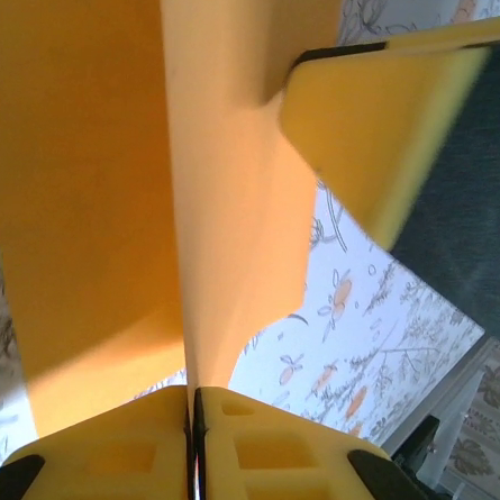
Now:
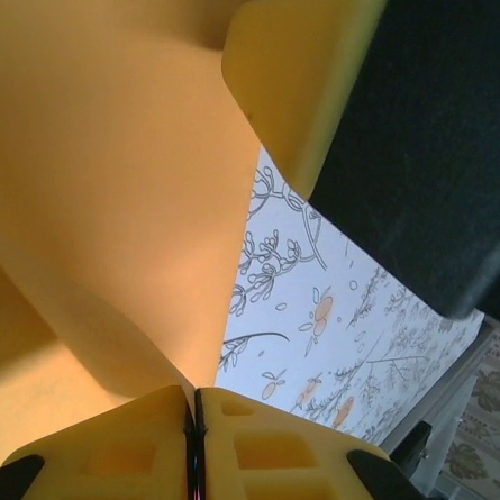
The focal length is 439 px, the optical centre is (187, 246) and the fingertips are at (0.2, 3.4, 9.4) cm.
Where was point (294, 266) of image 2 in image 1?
[316, 246]
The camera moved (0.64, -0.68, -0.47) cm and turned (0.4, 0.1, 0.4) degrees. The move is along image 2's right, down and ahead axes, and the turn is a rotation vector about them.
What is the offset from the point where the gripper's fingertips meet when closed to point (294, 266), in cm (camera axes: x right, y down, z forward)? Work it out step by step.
In image 1: (316, 246)
Lens distortion: small
Corrected for the turn = (316, 246) rotated by (-0.4, -0.1, -0.4) degrees = (315, 248)
Shift in x = 315 - 294 = 21 px
Pixels from centre = 315 - 187 = 128 px
Depth = (focal length · move right - pixels from centre · move ahead) / shift = (439 · 0.64 - 128 · (-0.47)) / 21 = (280.96 - (-60.16)) / 21 = 341.12 / 21 = 16.2 cm
Right of the camera = (x - centre x) · depth / focal length = (294 - 187) · 16.2 / 439 = 3.9 cm
Down from the camera = (y - centre y) · depth / focal length = (266 - 246) · 16.2 / 439 = 0.7 cm
From the fingertips = (right, down, depth) - fingertips = (3.9, 0.7, 16.2) - (0.2, 3.4, 9.4) = (3.7, -2.7, 6.8) cm
Is that point where the fingertips would close? no
